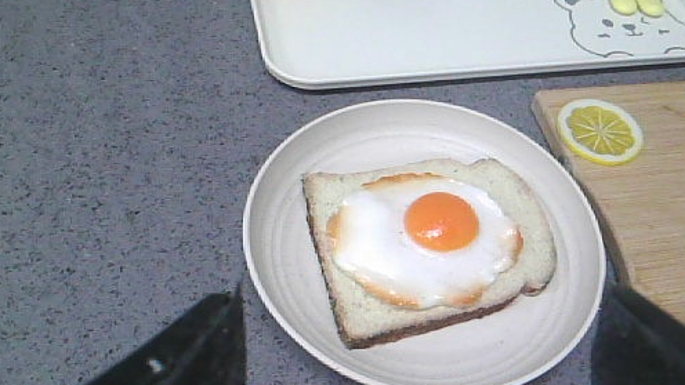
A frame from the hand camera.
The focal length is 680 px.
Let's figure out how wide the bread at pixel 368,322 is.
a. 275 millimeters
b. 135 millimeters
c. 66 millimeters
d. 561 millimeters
b
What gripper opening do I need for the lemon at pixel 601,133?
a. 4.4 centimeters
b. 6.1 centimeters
b
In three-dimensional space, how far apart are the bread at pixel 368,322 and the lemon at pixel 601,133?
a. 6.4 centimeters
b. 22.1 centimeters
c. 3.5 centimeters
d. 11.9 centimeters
b
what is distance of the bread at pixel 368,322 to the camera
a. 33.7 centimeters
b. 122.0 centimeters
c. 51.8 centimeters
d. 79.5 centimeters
a
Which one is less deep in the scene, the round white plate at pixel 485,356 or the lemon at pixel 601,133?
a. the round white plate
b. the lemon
a
